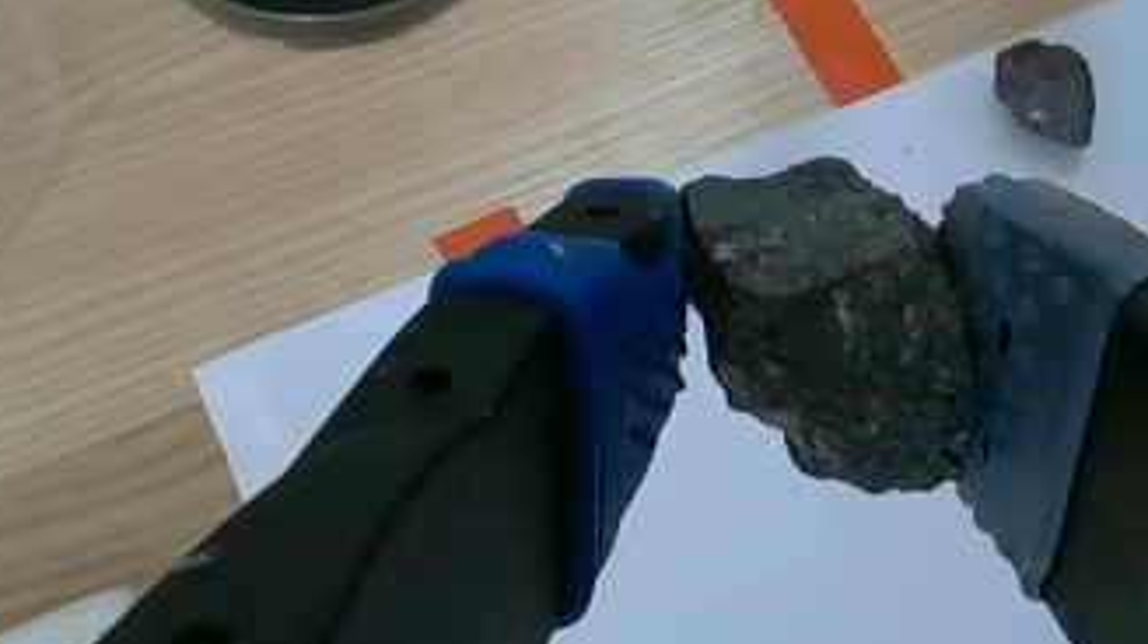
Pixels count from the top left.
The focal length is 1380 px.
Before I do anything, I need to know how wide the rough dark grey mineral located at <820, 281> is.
24 mm or so.
